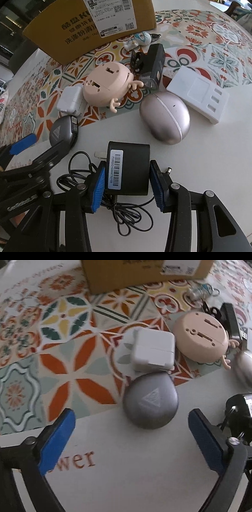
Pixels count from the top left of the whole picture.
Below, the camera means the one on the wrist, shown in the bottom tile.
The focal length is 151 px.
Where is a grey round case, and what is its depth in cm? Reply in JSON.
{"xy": [150, 400], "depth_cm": 12.7}
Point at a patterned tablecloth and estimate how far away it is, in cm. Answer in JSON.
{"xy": [64, 349], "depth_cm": 17.4}
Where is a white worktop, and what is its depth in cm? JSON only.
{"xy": [133, 484], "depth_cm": 12.2}
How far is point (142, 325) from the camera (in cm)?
18.8
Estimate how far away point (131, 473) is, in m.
0.127
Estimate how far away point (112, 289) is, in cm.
21.0
